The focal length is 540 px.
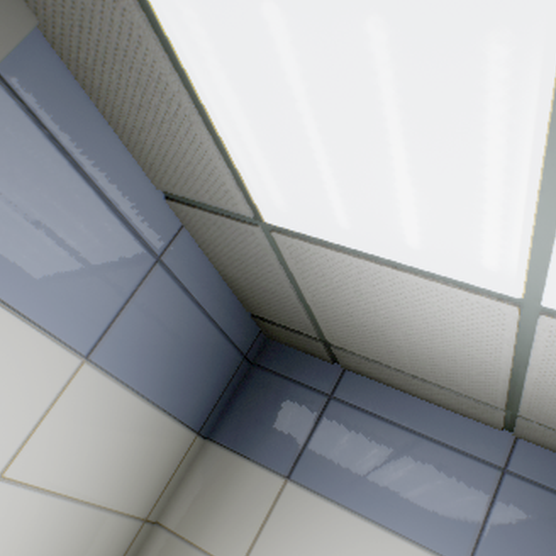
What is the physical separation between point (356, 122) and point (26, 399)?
154 cm

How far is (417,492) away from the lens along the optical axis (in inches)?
101

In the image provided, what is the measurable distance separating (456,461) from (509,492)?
29cm

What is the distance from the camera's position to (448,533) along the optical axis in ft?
7.90

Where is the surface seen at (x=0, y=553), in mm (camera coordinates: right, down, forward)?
(-1034, 1055, 2148)

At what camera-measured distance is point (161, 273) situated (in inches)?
96.4

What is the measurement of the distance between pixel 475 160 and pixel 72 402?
1.79 m

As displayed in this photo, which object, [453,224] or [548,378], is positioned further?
[548,378]

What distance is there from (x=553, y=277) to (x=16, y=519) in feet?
6.94

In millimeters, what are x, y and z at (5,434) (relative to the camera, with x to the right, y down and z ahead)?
(-941, 564, 2030)

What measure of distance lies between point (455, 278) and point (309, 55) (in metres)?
0.80

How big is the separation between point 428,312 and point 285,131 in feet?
2.80

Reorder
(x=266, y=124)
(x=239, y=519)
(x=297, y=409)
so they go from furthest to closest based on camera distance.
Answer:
1. (x=297, y=409)
2. (x=239, y=519)
3. (x=266, y=124)

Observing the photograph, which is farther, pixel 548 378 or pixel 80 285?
pixel 80 285

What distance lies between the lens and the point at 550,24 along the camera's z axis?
2.85 feet

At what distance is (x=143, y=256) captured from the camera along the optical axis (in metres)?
2.33

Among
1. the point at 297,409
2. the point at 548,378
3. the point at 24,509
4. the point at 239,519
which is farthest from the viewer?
the point at 297,409

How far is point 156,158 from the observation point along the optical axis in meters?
2.06

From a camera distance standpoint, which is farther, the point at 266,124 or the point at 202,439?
the point at 202,439

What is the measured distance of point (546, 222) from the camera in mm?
1249

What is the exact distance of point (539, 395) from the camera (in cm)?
201

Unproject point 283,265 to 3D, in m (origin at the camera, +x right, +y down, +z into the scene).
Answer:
(0.04, -0.04, 2.30)

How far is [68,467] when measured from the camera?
2309 mm
